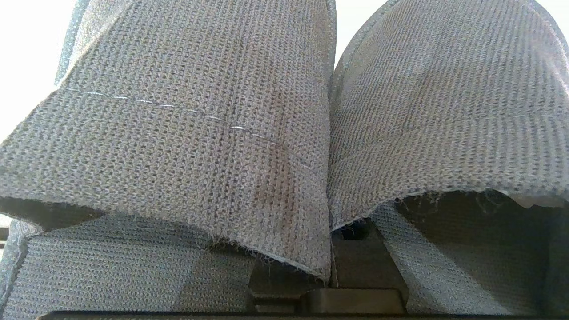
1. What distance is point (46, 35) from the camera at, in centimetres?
48.5 centimetres.
